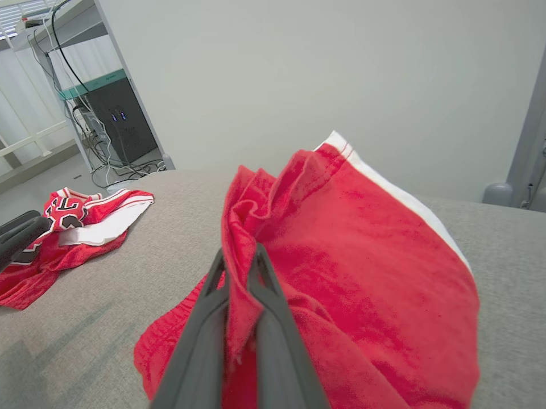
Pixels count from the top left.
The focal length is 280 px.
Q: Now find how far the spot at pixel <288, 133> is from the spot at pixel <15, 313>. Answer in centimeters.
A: I'd say 62.5 centimeters.
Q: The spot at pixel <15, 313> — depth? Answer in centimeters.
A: The depth is 28.3 centimeters.
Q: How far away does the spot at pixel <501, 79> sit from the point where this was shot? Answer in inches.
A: The depth is 18.2 inches.
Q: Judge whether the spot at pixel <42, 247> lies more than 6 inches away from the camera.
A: Yep
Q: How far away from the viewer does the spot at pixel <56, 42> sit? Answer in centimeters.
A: About 103.2 centimeters from the camera.
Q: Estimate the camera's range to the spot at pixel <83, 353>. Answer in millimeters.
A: That's 220 millimeters.
